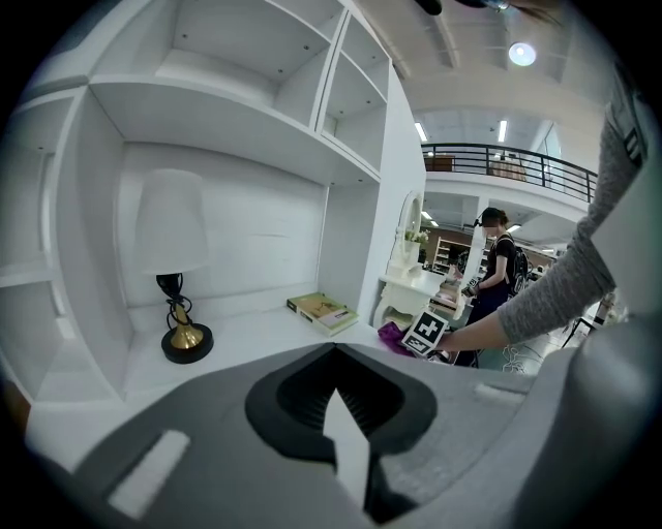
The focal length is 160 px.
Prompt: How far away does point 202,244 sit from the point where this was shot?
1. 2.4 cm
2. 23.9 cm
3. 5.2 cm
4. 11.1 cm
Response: 2

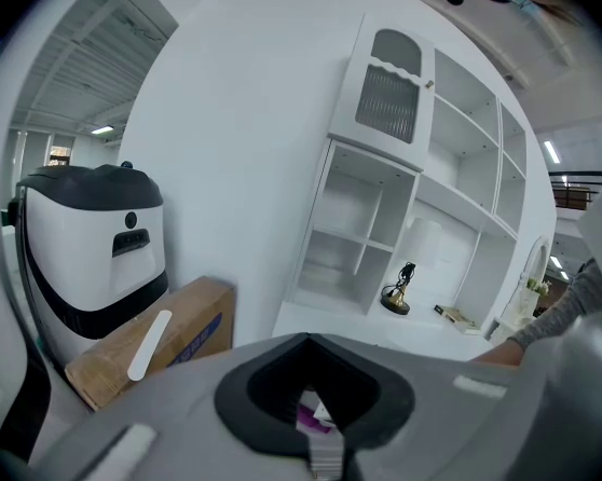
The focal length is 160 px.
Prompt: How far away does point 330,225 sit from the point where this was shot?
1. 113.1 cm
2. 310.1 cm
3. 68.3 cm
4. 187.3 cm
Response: 3

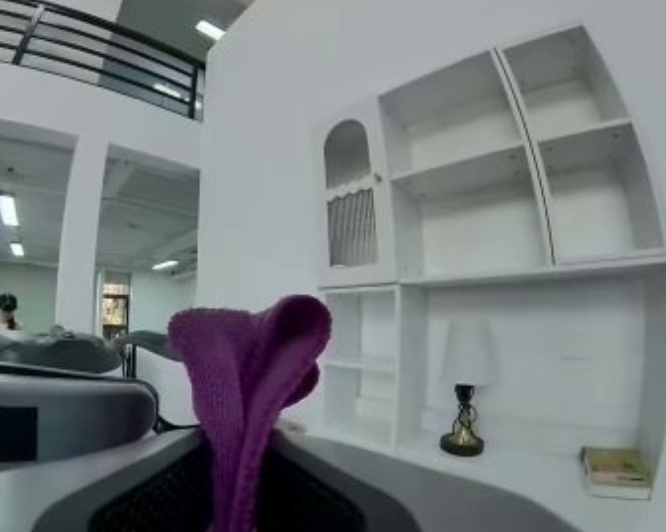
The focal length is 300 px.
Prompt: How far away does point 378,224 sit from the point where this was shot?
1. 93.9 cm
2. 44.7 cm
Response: 1

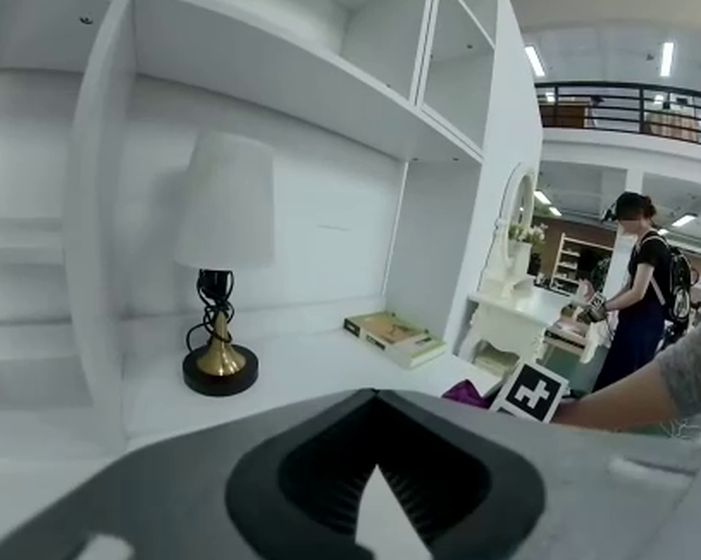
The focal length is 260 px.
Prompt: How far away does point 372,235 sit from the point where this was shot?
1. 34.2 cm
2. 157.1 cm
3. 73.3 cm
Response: 3

